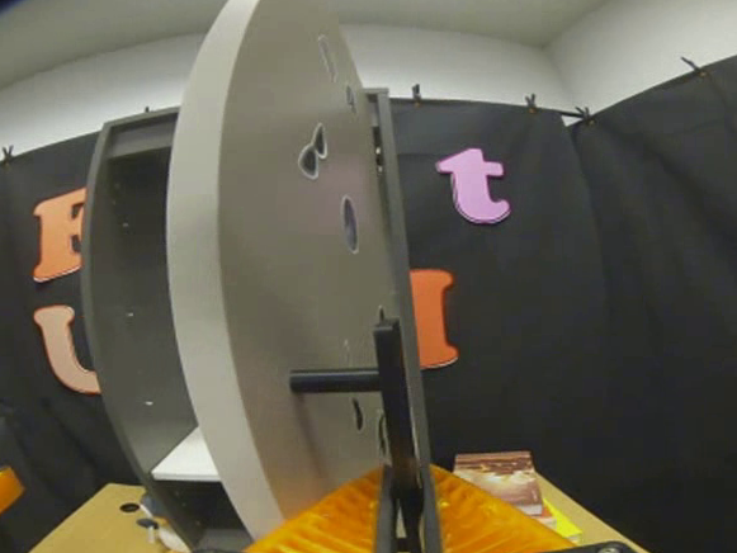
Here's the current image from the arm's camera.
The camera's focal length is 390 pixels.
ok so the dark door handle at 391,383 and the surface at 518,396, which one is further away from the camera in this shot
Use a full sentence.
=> From the camera's viewpoint, the farther of the dark door handle at 391,383 and the surface at 518,396 is the surface at 518,396.
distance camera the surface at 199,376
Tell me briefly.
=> The depth of the surface at 199,376 is 0.104 m.
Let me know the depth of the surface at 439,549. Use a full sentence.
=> The distance from the camera to the surface at 439,549 is 0.073 m.
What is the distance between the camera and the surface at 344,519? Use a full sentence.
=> Relative to the camera, the surface at 344,519 sits at a depth of 0.096 m.
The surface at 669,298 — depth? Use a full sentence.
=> Relative to the camera, the surface at 669,298 sits at a depth of 0.934 m.
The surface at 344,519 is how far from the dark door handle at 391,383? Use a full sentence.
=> The distance from the dark door handle at 391,383 to the surface at 344,519 is 0.055 m.
